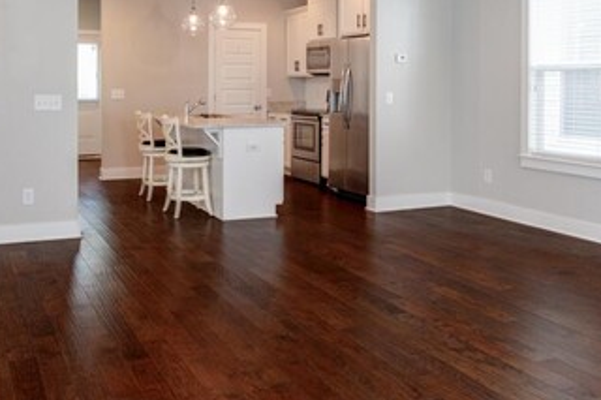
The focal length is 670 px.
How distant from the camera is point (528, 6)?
624 cm

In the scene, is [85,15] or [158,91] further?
[85,15]

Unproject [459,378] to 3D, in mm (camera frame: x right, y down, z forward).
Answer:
(677, 764, 3127)

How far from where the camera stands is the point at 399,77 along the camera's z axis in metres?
6.97

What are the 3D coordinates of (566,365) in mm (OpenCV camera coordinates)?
(1196, 736, 3322)

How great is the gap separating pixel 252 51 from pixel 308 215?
3.50 metres

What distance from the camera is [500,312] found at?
401cm

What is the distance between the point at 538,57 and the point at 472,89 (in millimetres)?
892

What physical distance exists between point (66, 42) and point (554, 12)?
4.29 metres

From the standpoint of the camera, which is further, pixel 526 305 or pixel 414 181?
pixel 414 181

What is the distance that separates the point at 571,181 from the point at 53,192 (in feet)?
14.6

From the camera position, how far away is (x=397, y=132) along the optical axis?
7.04 m

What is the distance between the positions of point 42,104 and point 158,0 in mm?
3848

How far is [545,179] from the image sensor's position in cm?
633

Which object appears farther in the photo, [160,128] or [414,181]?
[160,128]

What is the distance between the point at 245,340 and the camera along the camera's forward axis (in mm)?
3439

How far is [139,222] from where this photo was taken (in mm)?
6204

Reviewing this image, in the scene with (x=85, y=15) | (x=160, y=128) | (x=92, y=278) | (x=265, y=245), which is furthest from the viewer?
(x=85, y=15)

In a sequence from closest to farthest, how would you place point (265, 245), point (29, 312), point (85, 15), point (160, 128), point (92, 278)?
1. point (29, 312)
2. point (92, 278)
3. point (265, 245)
4. point (160, 128)
5. point (85, 15)

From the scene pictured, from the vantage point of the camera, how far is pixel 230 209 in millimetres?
6461

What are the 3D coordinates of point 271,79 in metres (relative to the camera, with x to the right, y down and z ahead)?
(-0.43, -1.75, 9.56)

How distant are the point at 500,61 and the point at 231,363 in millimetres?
4667

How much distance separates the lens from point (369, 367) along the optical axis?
3.20 m
